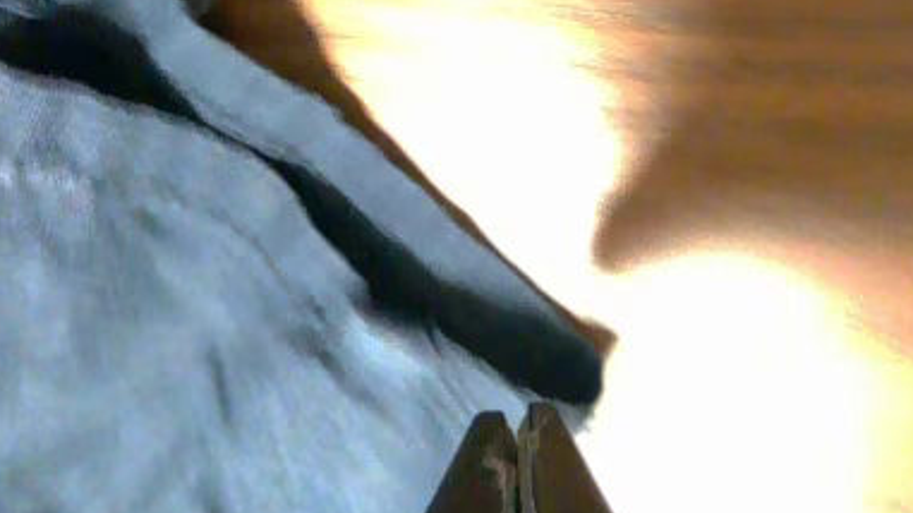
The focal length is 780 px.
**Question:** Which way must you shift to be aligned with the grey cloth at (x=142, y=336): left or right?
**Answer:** Left

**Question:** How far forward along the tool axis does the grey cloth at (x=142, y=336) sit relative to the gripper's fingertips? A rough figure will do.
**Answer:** About 0.03 m

